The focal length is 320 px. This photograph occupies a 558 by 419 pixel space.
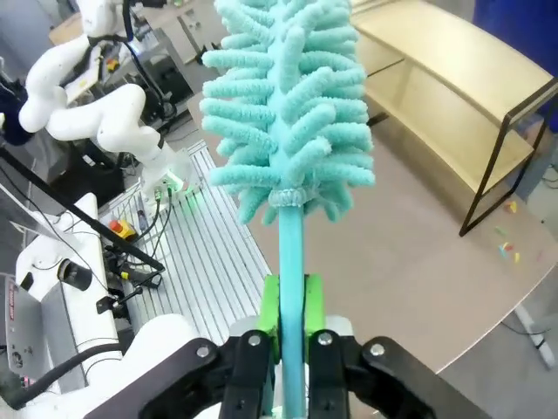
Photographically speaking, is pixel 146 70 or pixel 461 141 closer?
pixel 461 141

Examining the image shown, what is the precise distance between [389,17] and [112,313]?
1064mm

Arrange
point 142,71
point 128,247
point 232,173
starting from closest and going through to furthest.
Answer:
point 232,173
point 128,247
point 142,71

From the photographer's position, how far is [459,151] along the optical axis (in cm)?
53.4

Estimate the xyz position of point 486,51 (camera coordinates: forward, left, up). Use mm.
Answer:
(404, -355, 279)

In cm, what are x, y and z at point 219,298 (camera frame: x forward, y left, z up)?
(87.9, 17.4, -23.9)

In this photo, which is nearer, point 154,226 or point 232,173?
point 232,173

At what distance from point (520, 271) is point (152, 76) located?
2.623 m

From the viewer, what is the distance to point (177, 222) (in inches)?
41.89

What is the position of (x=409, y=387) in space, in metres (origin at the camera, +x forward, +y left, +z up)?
(0.074, -0.036, -0.048)

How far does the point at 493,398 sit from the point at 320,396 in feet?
4.808

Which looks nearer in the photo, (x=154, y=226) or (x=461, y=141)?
(x=461, y=141)

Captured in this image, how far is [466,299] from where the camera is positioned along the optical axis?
54.8 centimetres

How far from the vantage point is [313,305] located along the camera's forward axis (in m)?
0.117

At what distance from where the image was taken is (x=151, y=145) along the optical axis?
3.178 feet

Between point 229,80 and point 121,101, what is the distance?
0.930 meters

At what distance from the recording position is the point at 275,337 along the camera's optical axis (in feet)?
0.356

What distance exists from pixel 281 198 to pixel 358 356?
2.37 inches

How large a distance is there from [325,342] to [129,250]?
2.460ft

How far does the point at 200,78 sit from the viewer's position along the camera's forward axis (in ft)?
9.454

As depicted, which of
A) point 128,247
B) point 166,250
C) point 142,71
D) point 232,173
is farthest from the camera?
point 142,71

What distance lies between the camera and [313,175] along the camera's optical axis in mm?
112

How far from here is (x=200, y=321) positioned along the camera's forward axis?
2.815 feet
